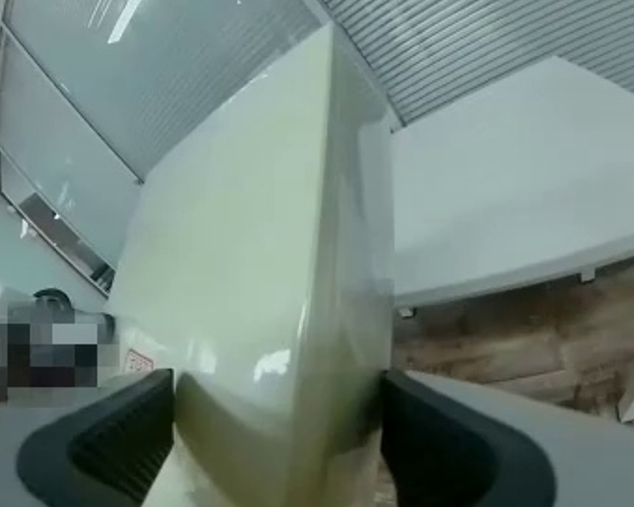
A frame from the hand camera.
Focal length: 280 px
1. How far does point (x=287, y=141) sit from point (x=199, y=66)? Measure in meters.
About 0.913 meters.
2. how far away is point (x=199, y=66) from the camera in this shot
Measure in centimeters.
About 74.0 centimeters.
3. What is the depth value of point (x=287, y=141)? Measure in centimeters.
About 11.0 centimeters.
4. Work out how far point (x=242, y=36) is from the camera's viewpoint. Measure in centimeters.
About 66.5 centimeters.
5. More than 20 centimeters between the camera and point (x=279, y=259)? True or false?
False.
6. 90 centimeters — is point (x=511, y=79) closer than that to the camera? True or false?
True.
